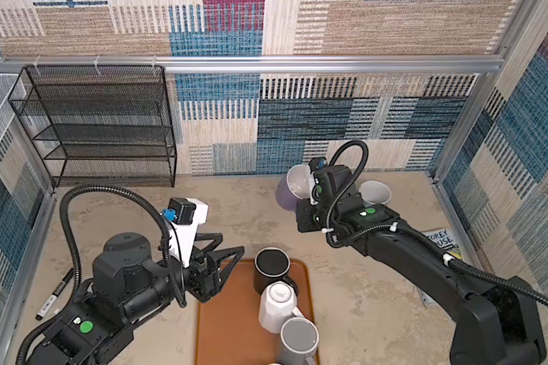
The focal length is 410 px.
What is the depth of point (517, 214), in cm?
94.6
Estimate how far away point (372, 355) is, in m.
0.893
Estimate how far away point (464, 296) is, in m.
0.494
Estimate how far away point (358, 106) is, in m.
1.101
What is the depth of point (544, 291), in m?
0.865
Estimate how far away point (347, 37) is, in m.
0.945
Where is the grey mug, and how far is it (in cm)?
(299, 337), 79.3 cm
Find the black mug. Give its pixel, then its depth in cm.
(271, 263), 92.2 cm
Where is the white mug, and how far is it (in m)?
(278, 299), 0.848 m
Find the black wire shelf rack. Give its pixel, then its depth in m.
(75, 116), 1.106 m
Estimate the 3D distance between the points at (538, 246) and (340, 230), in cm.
53.7
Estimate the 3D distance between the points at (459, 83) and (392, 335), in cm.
66.1
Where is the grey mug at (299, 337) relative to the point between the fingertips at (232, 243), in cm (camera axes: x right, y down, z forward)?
13.3, 19.1, 13.9
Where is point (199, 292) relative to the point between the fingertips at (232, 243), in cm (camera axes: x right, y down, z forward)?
-4.7, 6.4, -7.5
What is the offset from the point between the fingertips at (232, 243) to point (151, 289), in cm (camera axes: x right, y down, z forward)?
-11.0, 5.4, -10.6
